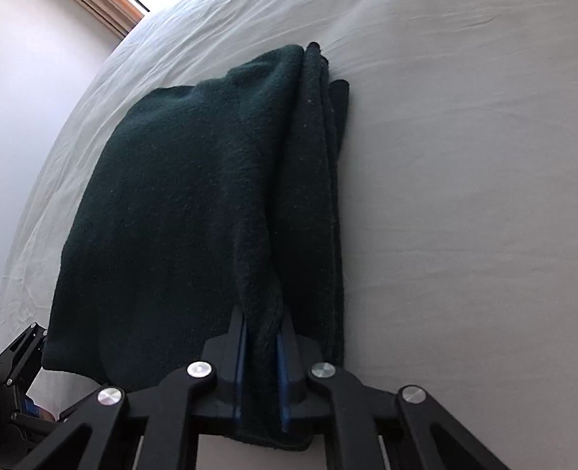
Please identify which of the garment at [173, 210] and pixel [481, 278] is nearest the camera.
(A) the garment at [173, 210]
(B) pixel [481, 278]
B
I'm trying to figure out if pixel [62, 363] or pixel [443, 369] is closer to the camera. Which?
(A) pixel [443, 369]
(B) pixel [62, 363]
A
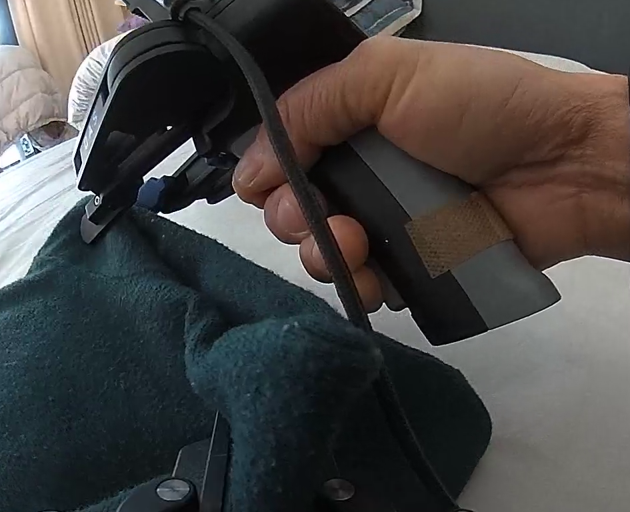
Please identify which of pixel [34, 159] and pixel [9, 226] is nearest the camera.
(A) pixel [34, 159]
(B) pixel [9, 226]
B
I'm trying to figure out if pixel [113, 218] or pixel [375, 21] is closer to the camera. Which?
(A) pixel [375, 21]
(B) pixel [113, 218]
B
